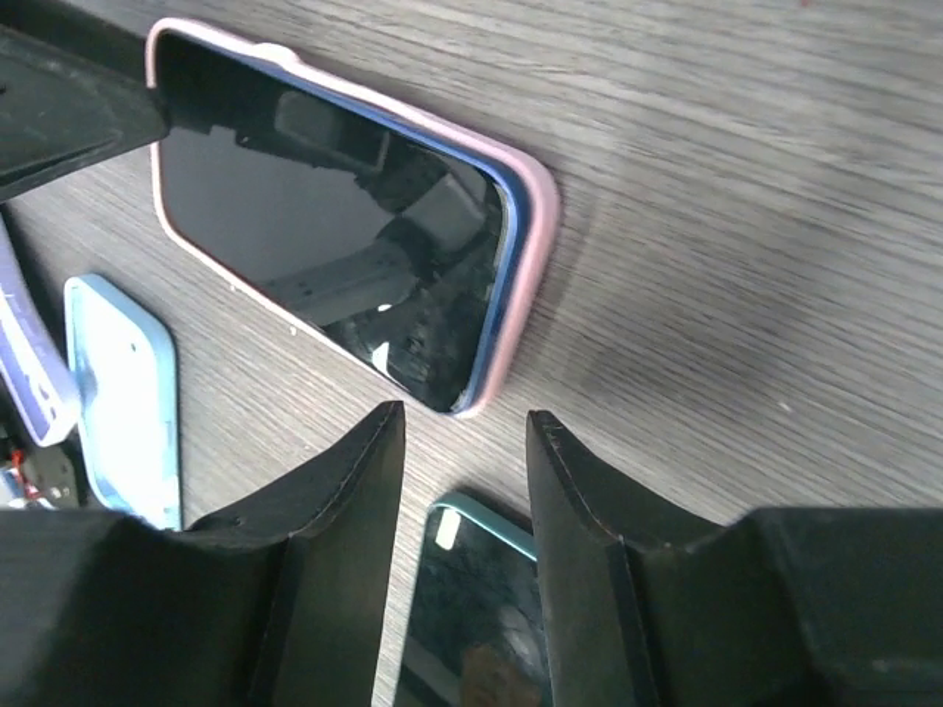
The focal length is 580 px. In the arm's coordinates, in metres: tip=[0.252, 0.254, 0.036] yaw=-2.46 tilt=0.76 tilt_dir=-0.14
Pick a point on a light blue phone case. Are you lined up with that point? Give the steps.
Light blue phone case: pixel (123, 360)
Spot straight below the gripper: (488, 405)
Error right in the picture ~ -0.219 m
Error up in the picture ~ -0.035 m (as if seen from straight overhead; perspective puts the point's pixel above the landing spot)
Picture right, in the arm's axes = (cos(yaw), sin(yaw)) = (cos(-2.46), sin(-2.46)) = (-0.777, -0.630)
Picture up, in the arm's axes = (-sin(yaw), cos(yaw)) = (0.630, -0.777)
Move = error right * picture right + error up * picture up = -0.219 * (-0.777, -0.630) + (-0.035) * (0.630, -0.777) = (0.148, 0.165) m
Goal = tip + move = (0.252, 0.254) + (0.148, 0.165) = (0.400, 0.419) m
Length of the move = sqrt(0.148**2 + 0.165**2) = 0.222 m
Lined up (within 0.02 m)? 0.222 >= 0.02, so no
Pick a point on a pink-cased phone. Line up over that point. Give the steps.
Pink-cased phone: pixel (532, 173)
Spot straight below the gripper: (488, 405)
Error right in the picture ~ 0.010 m
Error up in the picture ~ 0.061 m
Picture right, in the arm's axes = (cos(yaw), sin(yaw)) = (cos(-2.46), sin(-2.46)) = (-0.777, -0.630)
Picture up, in the arm's axes = (-sin(yaw), cos(yaw)) = (0.630, -0.777)
Move = error right * picture right + error up * picture up = 0.010 * (-0.777, -0.630) + 0.061 * (0.630, -0.777) = (0.031, -0.054) m
Goal = tip + move = (0.252, 0.254) + (0.031, -0.054) = (0.283, 0.200) m
Length of the move = sqrt(0.031**2 + (-0.054)**2) = 0.062 m
Already lined up (within 0.02 m)? 0.062 >= 0.02, so no
